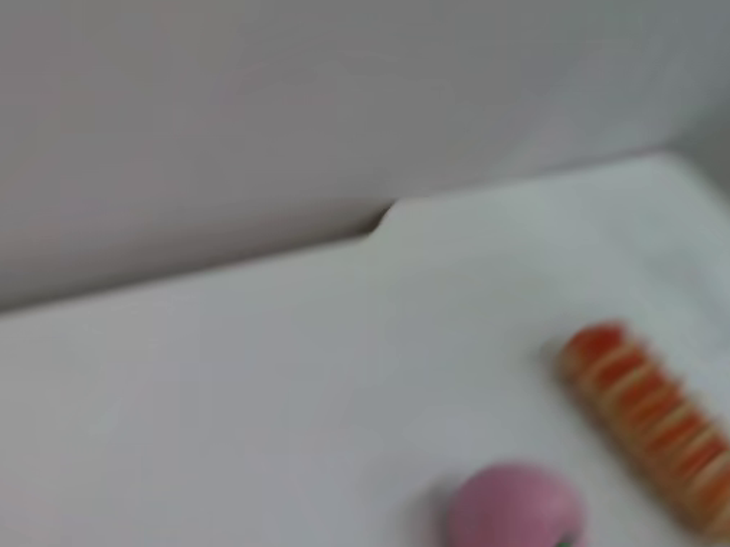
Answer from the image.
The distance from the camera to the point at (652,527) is 631 mm.
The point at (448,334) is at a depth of 681 mm.
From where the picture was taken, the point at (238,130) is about 490 mm away.
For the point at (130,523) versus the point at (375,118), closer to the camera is the point at (130,523).
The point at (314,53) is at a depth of 478 mm.
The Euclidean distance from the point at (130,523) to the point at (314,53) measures 260 mm.
